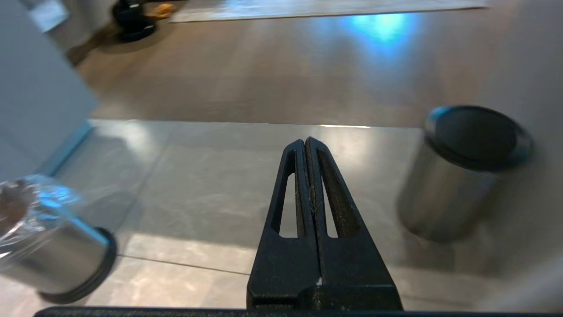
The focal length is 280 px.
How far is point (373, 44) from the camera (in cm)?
145.3
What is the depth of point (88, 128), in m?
1.211
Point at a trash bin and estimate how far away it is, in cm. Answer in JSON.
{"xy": [476, 146], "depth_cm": 57.5}
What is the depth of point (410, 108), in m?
1.103
